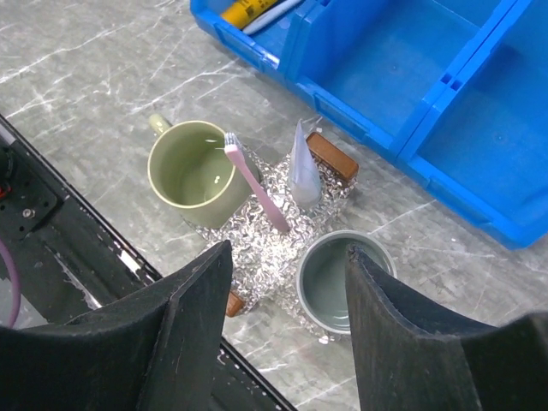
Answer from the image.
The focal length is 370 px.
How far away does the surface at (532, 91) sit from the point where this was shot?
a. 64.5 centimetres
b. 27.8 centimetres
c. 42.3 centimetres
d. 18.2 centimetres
c
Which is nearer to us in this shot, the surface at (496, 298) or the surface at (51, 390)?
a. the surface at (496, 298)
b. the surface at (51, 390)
b
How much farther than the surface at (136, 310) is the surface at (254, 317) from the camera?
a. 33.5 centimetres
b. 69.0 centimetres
a
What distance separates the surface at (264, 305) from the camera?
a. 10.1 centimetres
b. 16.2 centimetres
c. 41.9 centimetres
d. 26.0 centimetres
c
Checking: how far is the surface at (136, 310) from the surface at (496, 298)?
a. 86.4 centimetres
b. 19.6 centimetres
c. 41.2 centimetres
c
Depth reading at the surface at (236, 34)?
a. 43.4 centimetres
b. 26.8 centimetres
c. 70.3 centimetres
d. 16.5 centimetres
a
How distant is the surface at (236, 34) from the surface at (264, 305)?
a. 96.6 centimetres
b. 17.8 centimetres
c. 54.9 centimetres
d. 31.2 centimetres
d
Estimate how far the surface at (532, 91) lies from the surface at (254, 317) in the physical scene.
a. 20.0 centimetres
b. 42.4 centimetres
b
